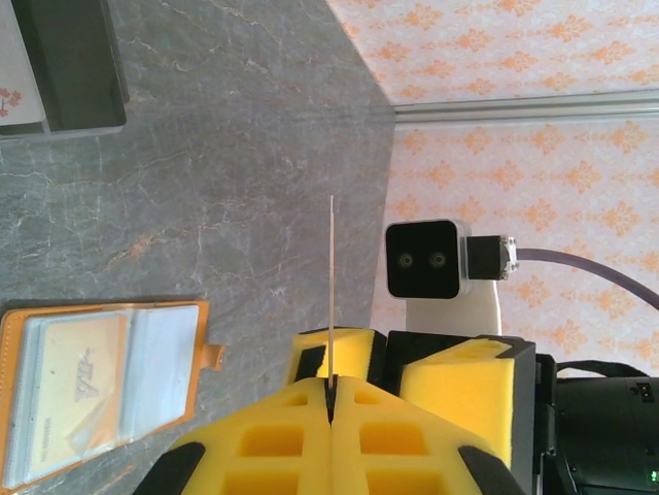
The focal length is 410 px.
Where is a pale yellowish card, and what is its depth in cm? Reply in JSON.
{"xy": [76, 423], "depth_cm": 25.2}
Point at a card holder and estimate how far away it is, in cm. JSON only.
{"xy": [97, 376], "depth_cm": 26.2}
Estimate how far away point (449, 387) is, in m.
0.124
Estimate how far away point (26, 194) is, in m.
0.223
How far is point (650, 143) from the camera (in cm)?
67.9
